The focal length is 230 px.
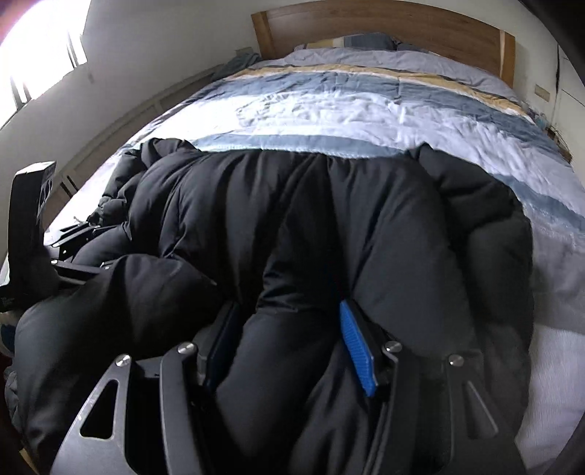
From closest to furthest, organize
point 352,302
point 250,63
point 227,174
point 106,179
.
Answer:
point 352,302 → point 227,174 → point 106,179 → point 250,63

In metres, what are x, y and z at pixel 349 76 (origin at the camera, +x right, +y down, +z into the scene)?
(0.234, -0.660, 0.670)

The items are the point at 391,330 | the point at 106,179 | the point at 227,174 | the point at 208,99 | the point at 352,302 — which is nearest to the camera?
the point at 391,330

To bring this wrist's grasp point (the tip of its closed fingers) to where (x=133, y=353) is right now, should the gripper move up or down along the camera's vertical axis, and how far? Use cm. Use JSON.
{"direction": "down", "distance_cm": 2.3}

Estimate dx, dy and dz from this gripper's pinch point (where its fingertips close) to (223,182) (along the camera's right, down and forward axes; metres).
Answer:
(-0.041, -0.075, 0.001)

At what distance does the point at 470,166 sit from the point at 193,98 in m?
1.122

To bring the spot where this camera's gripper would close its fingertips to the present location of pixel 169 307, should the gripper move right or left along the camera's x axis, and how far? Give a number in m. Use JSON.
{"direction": "left", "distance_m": 0.064}

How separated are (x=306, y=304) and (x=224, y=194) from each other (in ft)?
0.259

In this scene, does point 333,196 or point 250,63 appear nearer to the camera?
point 333,196

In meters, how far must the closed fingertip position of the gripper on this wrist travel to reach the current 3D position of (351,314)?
0.043

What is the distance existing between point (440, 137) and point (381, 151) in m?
0.152

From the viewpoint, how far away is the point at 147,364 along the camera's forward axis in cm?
6.4

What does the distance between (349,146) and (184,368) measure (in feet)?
1.205

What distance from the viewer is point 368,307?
98 mm

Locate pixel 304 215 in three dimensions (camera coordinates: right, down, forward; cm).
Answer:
(0.8, -1.6, 11.7)

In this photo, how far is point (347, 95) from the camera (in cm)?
50.5

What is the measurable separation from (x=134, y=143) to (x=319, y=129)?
722 millimetres

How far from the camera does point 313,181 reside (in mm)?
122

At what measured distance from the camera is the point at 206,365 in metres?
0.065

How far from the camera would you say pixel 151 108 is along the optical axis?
1.133 meters

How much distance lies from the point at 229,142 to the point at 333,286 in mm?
412

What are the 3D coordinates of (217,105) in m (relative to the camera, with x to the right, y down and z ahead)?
(-0.252, -0.496, 0.652)

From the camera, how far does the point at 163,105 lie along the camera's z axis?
3.950 ft

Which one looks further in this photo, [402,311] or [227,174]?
[227,174]

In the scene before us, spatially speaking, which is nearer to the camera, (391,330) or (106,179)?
(391,330)

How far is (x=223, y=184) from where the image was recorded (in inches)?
5.12

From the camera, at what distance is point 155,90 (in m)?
1.090
